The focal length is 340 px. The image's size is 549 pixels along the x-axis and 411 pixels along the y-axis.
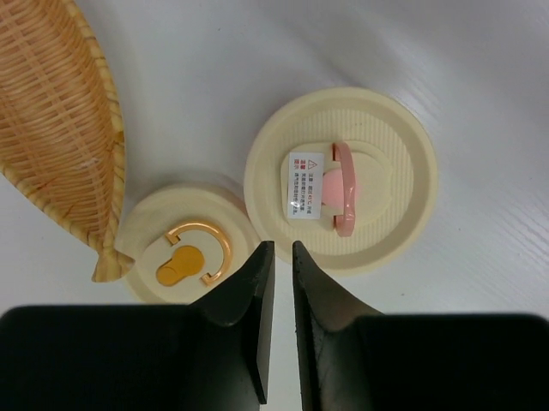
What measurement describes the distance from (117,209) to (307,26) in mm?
182

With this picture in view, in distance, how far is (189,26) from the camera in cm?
23.5

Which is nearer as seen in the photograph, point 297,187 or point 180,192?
point 297,187

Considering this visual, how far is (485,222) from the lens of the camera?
27.5cm

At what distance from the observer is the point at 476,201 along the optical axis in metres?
0.270

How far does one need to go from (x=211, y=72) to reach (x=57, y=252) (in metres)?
0.193

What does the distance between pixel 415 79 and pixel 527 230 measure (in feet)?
0.524

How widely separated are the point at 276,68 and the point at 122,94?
0.378ft

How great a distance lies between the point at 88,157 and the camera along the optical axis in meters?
0.248

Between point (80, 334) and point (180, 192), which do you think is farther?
point (180, 192)

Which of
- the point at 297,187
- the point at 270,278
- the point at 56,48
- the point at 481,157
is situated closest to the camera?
the point at 270,278

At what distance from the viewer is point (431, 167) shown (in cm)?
19.3

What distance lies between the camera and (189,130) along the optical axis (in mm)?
252

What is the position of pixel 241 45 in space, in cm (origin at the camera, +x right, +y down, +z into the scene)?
(-2.7, -11.5, 23.8)

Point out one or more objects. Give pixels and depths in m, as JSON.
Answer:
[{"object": "woven leaf tray", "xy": [51, 128], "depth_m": 0.242}]

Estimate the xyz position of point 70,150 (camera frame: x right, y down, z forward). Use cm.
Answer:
(-15.4, -4.2, 24.6)

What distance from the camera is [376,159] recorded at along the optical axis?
195 mm

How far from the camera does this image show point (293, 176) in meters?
0.195
